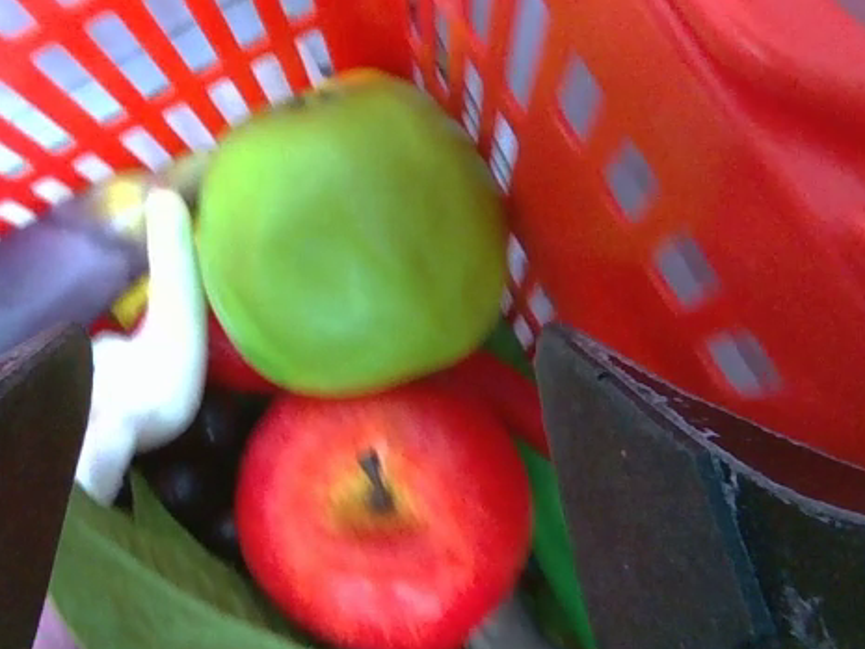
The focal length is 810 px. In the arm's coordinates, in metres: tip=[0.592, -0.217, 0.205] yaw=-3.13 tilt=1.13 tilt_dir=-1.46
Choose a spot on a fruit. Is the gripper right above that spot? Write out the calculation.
Fruit: at (348, 194)
Going straight down, the gripper lands at: (342, 355)
Gap right in the picture ≈ 0.003 m
Gap up in the picture ≈ 0.033 m
Picture right, in the arm's axes = (cos(yaw), sin(yaw)) = (cos(-3.13), sin(-3.13)) = (-1.000, -0.012)
Picture up, in the arm's axes = (-sin(yaw), cos(yaw)) = (0.012, -1.000)
Move = gap right × picture right + gap up × picture up = 0.003 × (-1.000, -0.012) + 0.033 × (0.012, -1.000) = (-0.003, -0.033) m
Goal = tip + move = (0.592, -0.217) + (-0.003, -0.033) = (0.589, -0.250) m
Distance to move = √((-0.003)² + (-0.033)²) = 0.033 m
Lined up (within 0.02 m)? 0.033 ≥ 0.02, so no
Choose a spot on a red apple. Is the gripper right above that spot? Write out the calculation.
Red apple: at (382, 484)
Going straight down, the gripper lands at: (342, 355)
Gap right in the picture ≈ 0.007 m
Gap up in the picture ≈ -0.028 m
Picture right, in the arm's axes = (cos(yaw), sin(yaw)) = (cos(-3.13), sin(-3.13)) = (-1.000, -0.012)
Picture up, in the arm's axes = (-sin(yaw), cos(yaw)) = (0.012, -1.000)
Move = gap right × picture right + gap up × picture up = 0.007 × (-1.000, -0.012) + (-0.028) × (0.012, -1.000) = (-0.007, 0.028) m
Goal = tip + move = (0.592, -0.217) + (-0.007, 0.028) = (0.585, -0.189) m
Distance to move = √((-0.007)² + 0.028²) = 0.029 m
Lined up (within 0.02 m)? 0.029 ≥ 0.02, so no
